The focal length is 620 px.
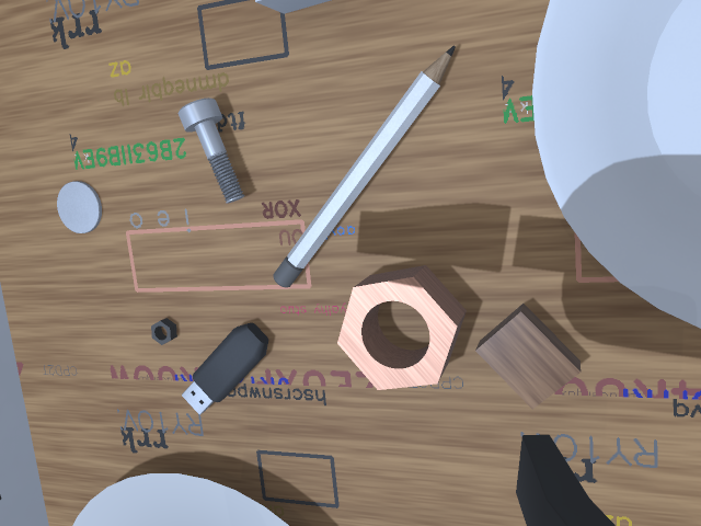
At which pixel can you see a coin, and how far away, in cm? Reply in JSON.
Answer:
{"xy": [79, 207], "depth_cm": 27.4}

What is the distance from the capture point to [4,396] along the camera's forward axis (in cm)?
65.6

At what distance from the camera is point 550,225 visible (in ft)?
0.697

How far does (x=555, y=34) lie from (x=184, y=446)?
0.227m

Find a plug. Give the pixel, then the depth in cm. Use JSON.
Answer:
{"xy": [227, 366], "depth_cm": 25.6}

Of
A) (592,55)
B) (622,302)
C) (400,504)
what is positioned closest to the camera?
(592,55)

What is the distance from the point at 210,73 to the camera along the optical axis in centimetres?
24.3

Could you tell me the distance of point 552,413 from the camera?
0.225 metres

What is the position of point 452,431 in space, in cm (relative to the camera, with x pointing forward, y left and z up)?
(23.9, -3.9, -6.5)

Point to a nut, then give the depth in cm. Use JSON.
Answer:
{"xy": [389, 356], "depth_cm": 22.9}

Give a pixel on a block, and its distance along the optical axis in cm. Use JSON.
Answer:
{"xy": [528, 356], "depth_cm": 21.2}

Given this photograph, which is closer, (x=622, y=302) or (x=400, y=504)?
(x=622, y=302)

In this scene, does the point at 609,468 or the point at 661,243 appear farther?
the point at 609,468

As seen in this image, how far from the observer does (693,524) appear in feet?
0.710

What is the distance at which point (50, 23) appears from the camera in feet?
0.862

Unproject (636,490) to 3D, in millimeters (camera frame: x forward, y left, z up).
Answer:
(220, -101, -81)

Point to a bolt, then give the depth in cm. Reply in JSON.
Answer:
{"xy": [213, 144], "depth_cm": 23.7}

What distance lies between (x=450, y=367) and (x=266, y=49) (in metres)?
0.138

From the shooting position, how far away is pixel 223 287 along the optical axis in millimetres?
260

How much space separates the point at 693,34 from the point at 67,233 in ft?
0.839

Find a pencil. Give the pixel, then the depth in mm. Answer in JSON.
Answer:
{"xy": [363, 170], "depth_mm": 222}

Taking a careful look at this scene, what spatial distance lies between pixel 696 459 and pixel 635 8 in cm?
14.9

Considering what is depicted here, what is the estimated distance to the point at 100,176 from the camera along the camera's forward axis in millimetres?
270
